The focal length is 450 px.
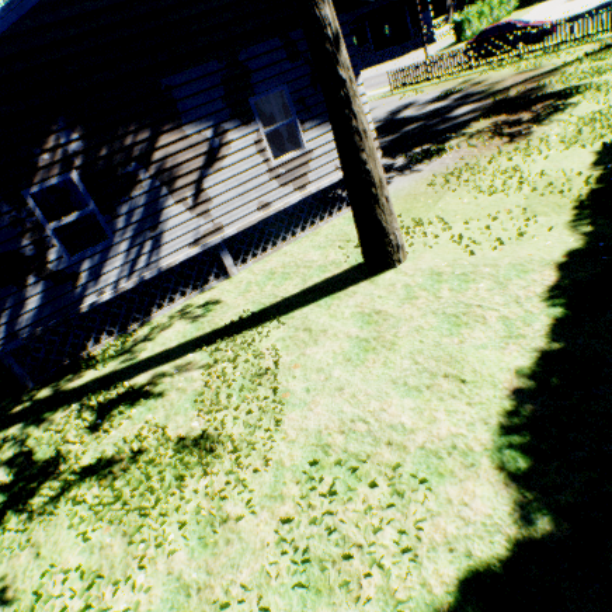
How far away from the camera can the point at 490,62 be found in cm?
2418

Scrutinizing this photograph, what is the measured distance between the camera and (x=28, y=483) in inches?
272

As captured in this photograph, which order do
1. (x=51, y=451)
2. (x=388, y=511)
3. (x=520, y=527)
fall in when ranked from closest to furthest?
(x=520, y=527)
(x=388, y=511)
(x=51, y=451)

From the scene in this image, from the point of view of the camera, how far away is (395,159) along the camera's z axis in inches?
597

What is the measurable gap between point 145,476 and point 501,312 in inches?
215

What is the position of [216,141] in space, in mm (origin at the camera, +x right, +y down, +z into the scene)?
(-1978, -3682, 10016)

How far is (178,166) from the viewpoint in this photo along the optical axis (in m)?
9.78

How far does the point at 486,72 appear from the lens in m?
23.1

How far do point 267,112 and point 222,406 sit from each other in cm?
1257

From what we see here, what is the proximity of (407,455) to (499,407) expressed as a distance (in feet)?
3.90

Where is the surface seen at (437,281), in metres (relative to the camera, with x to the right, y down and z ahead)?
(2.30, -0.43, 7.79)

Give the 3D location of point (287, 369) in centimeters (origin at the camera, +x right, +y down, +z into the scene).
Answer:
(-29, 100, 710)

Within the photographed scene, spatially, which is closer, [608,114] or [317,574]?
[317,574]

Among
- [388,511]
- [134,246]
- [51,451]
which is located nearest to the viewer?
[388,511]

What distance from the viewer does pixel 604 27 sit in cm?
2254

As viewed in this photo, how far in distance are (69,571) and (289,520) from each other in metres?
2.69

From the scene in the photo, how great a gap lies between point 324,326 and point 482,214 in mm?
4419

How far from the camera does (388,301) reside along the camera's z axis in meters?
7.79

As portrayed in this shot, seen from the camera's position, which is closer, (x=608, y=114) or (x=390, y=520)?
(x=390, y=520)

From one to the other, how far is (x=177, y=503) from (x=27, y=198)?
6.57 meters

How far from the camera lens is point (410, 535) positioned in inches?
166

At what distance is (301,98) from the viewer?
35.0ft

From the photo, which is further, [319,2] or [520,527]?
[319,2]
